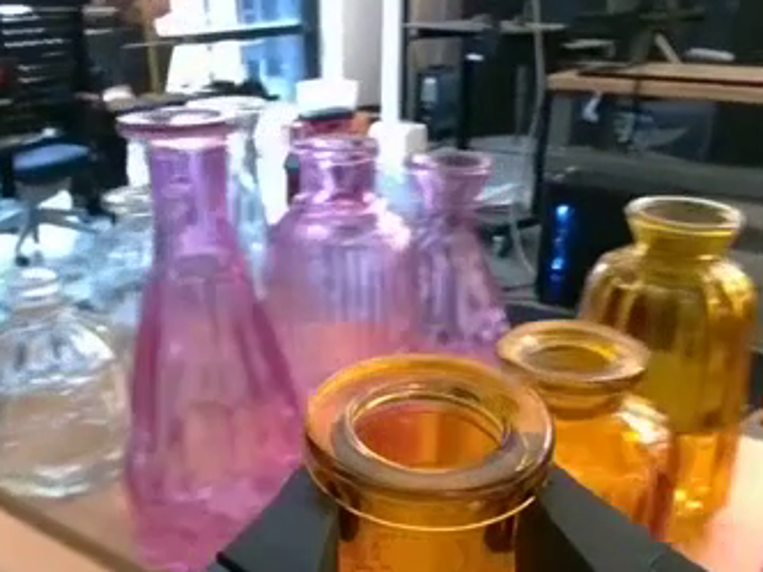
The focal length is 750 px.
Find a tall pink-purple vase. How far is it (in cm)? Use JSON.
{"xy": [214, 412], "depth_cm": 23.6}
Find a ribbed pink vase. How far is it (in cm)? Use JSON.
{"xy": [460, 299], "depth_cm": 31.2}
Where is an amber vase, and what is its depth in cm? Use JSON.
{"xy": [430, 437], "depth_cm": 10.3}
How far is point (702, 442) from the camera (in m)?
0.253
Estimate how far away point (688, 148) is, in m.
3.337
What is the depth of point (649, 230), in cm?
23.8
